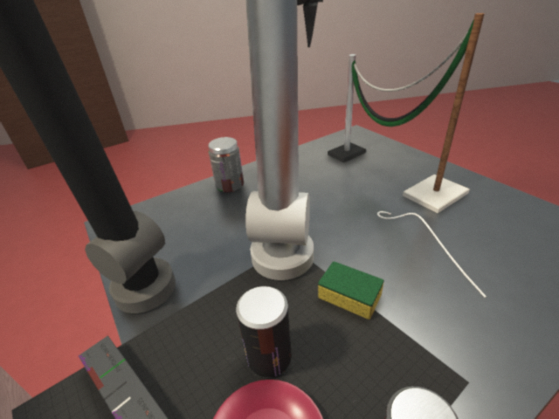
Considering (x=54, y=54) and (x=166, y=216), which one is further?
(x=166, y=216)

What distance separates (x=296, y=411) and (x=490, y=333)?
12.41 inches

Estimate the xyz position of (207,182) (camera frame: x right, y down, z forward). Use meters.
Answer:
(-0.198, -0.073, 0.928)

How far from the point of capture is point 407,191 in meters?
0.805

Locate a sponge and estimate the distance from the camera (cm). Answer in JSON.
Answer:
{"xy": [350, 289], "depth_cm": 54.7}

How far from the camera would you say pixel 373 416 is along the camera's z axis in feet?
1.402

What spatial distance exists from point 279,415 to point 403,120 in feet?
2.184

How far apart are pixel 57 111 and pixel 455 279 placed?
25.95 inches

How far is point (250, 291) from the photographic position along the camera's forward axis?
448 mm

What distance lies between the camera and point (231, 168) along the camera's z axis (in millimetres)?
839

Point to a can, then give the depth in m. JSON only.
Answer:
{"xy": [265, 331], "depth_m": 0.409}

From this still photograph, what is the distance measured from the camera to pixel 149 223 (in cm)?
55.8

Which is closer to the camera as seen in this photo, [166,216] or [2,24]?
[2,24]

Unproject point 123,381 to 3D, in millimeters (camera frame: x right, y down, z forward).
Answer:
(-207, 229, 449)

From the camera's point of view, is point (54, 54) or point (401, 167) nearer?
point (54, 54)

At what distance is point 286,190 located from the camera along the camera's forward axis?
55.2cm

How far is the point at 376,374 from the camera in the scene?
470 millimetres

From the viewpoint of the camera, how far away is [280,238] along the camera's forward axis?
1.903 ft

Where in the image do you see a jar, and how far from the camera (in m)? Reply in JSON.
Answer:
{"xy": [225, 164], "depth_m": 0.827}

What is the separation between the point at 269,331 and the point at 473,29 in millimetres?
619
